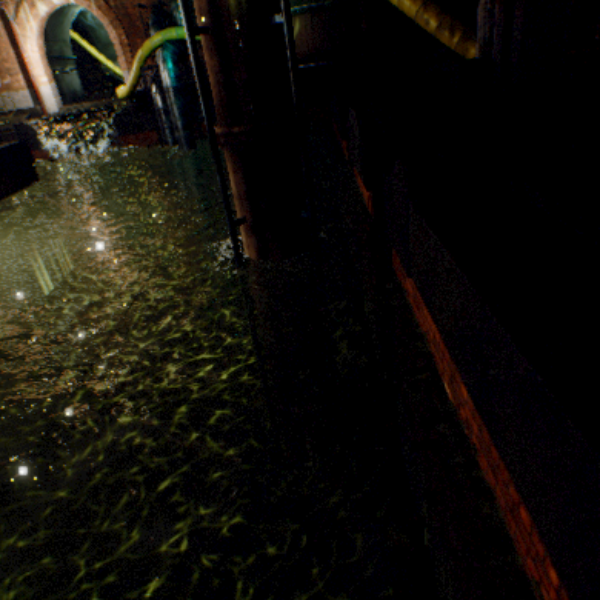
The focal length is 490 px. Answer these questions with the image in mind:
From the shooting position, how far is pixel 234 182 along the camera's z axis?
22.4 ft

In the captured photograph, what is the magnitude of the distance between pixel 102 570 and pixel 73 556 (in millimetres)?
790

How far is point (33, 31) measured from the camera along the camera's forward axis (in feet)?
70.5

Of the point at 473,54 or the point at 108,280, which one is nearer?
the point at 473,54

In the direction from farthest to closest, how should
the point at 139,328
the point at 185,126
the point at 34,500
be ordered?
the point at 185,126, the point at 139,328, the point at 34,500

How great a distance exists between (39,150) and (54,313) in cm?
911

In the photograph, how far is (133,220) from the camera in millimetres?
22364

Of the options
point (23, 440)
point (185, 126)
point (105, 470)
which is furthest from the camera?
point (185, 126)

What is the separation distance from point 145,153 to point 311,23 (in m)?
11.7

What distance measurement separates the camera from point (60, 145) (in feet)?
68.9

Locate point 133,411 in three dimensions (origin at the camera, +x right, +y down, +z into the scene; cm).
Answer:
(-382, 261, 1107)

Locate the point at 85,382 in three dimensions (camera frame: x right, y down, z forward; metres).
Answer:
(-5.52, 2.19, 12.56)

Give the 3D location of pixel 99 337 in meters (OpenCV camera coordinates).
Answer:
(-5.91, 1.20, 14.56)

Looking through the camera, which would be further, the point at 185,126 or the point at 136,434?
the point at 185,126

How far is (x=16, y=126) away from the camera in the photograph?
20.7 metres

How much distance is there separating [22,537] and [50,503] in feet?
2.59

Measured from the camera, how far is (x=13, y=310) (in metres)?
14.2

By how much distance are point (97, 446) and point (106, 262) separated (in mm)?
12124

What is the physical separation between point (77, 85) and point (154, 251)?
11.6 meters

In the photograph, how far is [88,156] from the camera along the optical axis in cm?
2094

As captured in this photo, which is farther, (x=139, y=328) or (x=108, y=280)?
(x=108, y=280)

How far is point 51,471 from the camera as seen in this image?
9.64 meters

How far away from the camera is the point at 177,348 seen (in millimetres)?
13914
